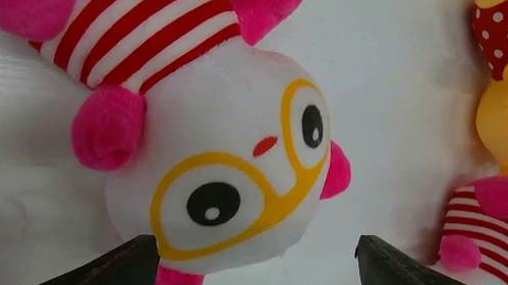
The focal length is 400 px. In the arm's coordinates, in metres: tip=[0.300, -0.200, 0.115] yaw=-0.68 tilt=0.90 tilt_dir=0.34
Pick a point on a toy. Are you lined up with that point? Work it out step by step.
Toy: pixel (207, 127)
Where the gripper would land, going straight down: (227, 230)
Error right in the image ≈ -0.008 m
Error up in the image ≈ 0.043 m
Image right, in the arm's axes = (cos(yaw), sin(yaw)) = (cos(-0.68), sin(-0.68)) = (0.778, -0.629)
Image up, in the arm's axes = (-sin(yaw), cos(yaw)) = (0.629, 0.778)
Move = error right × image right + error up × image up = -0.008 × (0.778, -0.629) + 0.043 × (0.629, 0.778) = (0.021, 0.038) m
New position = tip + move = (0.300, -0.200) + (0.021, 0.038) = (0.321, -0.162) m
Distance to move = √(0.021² + 0.038²) = 0.043 m
Lined up (within 0.02 m)? 0.043 ≥ 0.02, so no
